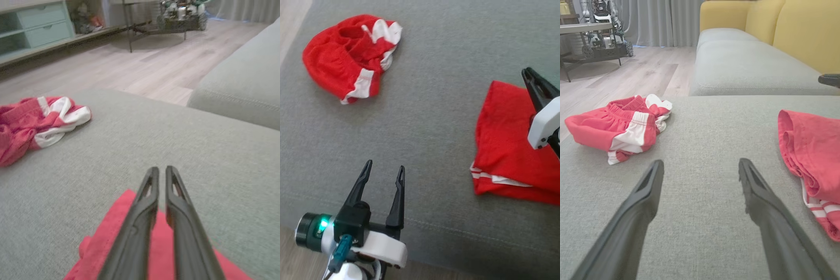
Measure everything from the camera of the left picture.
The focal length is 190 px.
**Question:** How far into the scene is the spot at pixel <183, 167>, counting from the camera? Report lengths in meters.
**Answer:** 0.243m from the camera.

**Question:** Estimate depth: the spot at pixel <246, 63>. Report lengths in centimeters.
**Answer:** Close to 55.7cm.

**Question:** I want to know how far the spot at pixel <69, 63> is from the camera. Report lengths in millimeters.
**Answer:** It's about 1922mm away.

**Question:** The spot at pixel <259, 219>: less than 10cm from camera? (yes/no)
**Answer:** No.

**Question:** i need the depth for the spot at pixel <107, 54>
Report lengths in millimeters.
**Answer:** 2029mm, roughly.

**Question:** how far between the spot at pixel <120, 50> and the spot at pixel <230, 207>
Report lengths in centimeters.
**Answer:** About 217.0cm apart.

